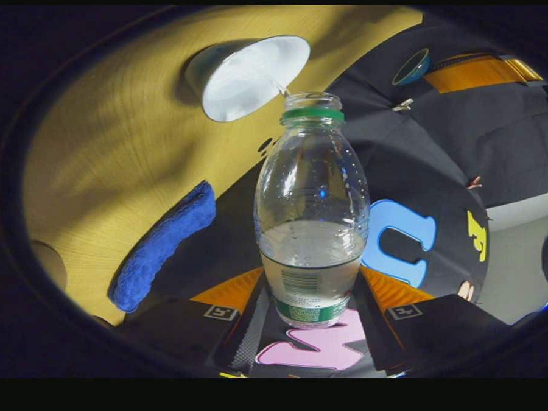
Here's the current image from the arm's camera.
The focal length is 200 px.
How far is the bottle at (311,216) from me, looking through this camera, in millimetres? 93 millimetres.
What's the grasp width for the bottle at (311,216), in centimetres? Probably around 5.9 centimetres.
